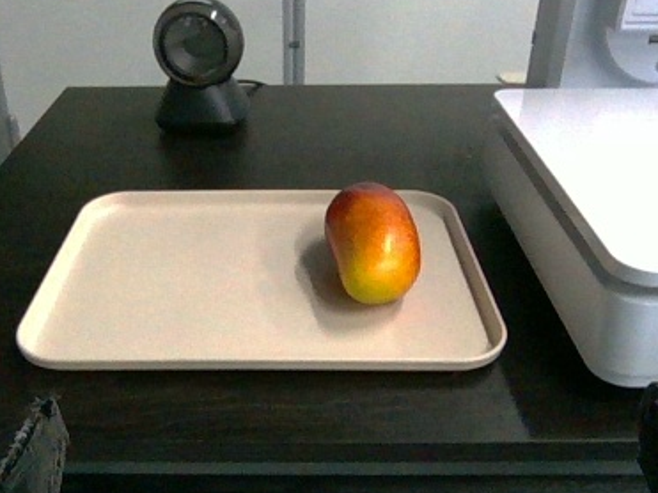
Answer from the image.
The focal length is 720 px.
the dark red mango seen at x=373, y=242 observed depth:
45.6 cm
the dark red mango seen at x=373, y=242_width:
5.8 cm
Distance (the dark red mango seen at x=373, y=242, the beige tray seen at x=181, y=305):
13.5 cm
